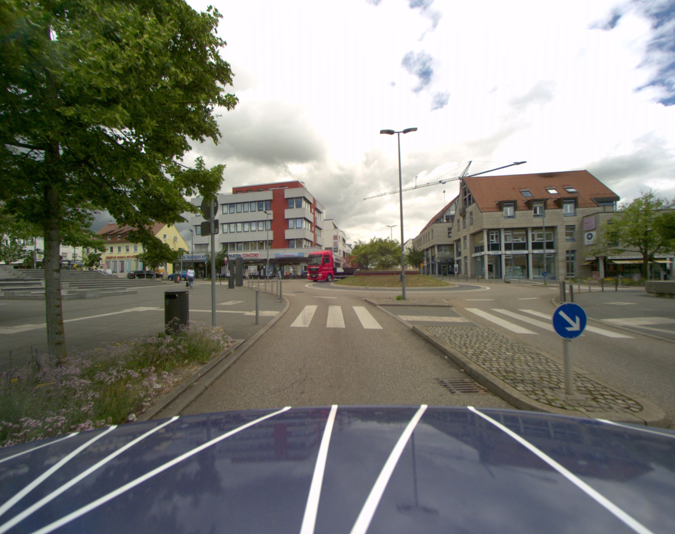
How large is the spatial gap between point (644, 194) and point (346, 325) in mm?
40453

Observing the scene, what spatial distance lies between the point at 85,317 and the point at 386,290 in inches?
688

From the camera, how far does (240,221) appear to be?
48.3 meters

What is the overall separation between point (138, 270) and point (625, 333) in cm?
1136

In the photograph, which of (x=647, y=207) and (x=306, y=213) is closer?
(x=647, y=207)

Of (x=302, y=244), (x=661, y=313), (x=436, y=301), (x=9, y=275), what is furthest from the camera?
(x=302, y=244)

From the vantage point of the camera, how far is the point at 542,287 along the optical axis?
82.3ft

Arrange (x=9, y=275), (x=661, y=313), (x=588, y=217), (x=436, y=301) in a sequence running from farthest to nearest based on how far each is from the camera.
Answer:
(x=588, y=217)
(x=9, y=275)
(x=436, y=301)
(x=661, y=313)

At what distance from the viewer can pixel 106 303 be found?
40.3 ft

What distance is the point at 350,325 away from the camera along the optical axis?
8.18m

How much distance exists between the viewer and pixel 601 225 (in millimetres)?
33199

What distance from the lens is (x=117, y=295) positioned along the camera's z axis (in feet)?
47.8

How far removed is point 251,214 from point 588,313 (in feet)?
154

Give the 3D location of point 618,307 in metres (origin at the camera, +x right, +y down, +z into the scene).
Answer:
(11.94, 1.74, 11.33)

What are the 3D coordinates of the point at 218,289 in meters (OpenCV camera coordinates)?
(-9.54, 1.80, 20.98)

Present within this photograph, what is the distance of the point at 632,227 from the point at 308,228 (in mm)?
43073

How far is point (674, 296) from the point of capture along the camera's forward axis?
11.8 meters

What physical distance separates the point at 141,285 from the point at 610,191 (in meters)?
58.6

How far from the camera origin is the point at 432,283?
2344 centimetres

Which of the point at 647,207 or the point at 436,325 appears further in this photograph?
the point at 647,207

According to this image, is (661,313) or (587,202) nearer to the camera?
(661,313)

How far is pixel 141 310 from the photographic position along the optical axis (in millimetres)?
10423

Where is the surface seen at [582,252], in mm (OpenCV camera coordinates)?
(29862, -1717, 32663)
